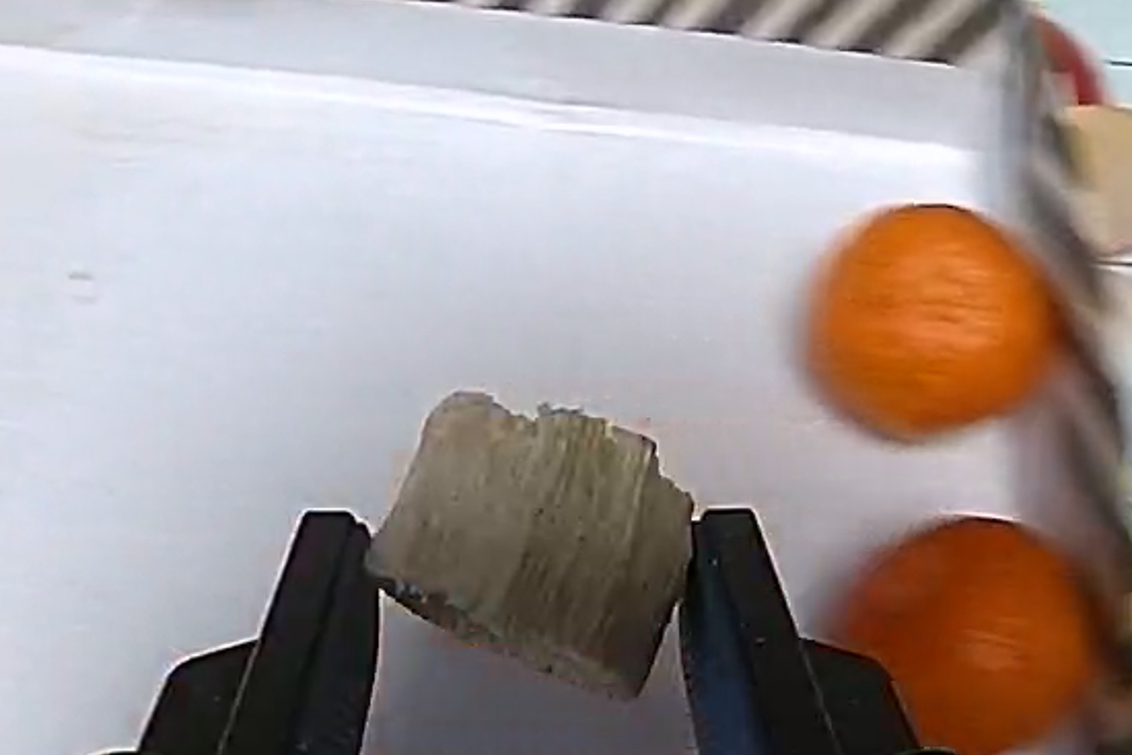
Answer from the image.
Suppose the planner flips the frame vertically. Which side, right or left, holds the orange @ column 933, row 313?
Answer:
Right
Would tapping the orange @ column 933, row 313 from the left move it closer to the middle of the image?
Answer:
No
